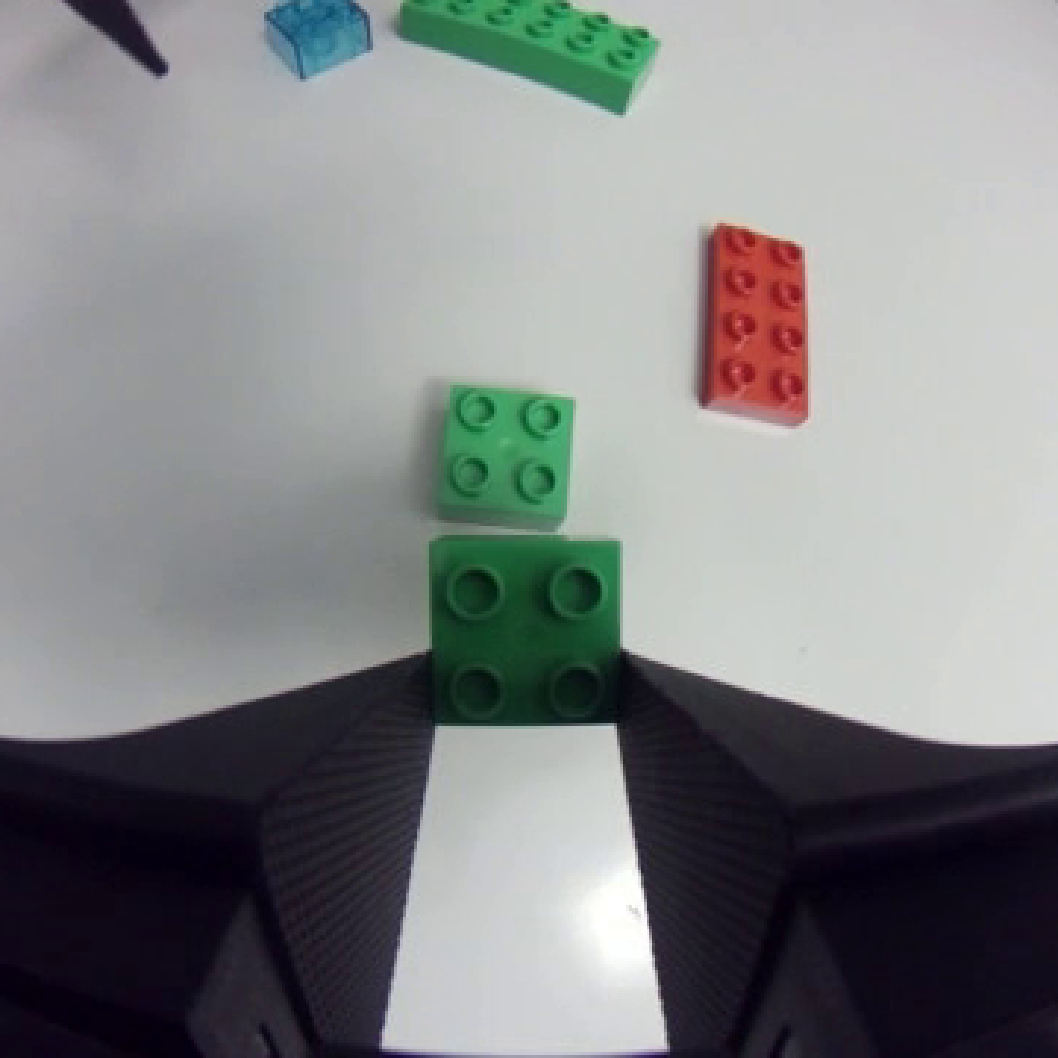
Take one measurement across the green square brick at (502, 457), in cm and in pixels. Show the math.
Actual span ≈ 3.1 cm
Edges: (441, 452), (567, 463)
Span in pixels = √((567 - 441)² + (463 - 452)²) = 126 px
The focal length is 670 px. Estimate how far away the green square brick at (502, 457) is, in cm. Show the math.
Depth = focal length × actual span / span in pixels = 670 × 3.1 / 126 = 16.5 cm
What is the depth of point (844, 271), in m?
0.21
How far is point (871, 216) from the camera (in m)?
0.22
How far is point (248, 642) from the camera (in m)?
0.16
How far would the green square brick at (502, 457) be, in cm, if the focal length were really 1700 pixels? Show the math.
Depth = focal length × actual span / span in pixels = 1700 × 3.1 / 126 = 41.8 cm
